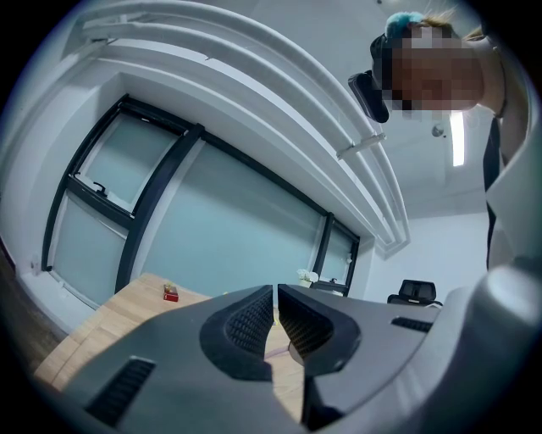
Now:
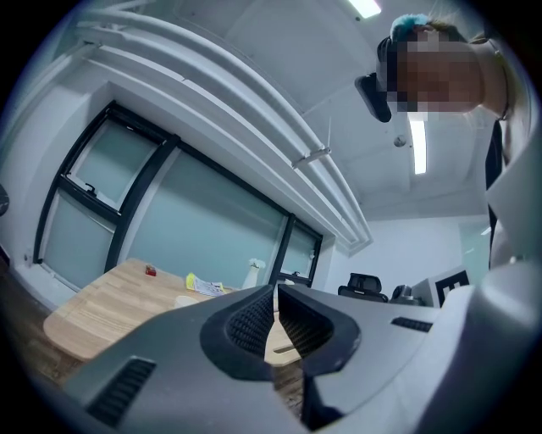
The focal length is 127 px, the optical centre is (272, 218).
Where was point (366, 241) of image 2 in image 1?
[403, 241]
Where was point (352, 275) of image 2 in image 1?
[405, 282]
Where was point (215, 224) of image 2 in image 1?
[248, 227]
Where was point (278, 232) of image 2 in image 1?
[315, 235]
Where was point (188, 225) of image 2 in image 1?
[216, 228]
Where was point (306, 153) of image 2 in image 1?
[356, 141]
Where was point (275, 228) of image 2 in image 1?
[312, 230]
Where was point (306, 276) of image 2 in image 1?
[343, 283]
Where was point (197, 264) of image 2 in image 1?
[228, 274]
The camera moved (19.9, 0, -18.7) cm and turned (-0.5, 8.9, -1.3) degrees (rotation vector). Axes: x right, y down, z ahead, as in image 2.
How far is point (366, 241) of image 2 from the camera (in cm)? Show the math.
Same point in image 1: (403, 241)
Lens distortion: too large to triangulate
Depth by eye ~ 238.1 cm
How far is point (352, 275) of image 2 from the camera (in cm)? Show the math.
Same point in image 1: (405, 282)
Lens distortion: too large to triangulate
Depth by eye ~ 107.3 cm
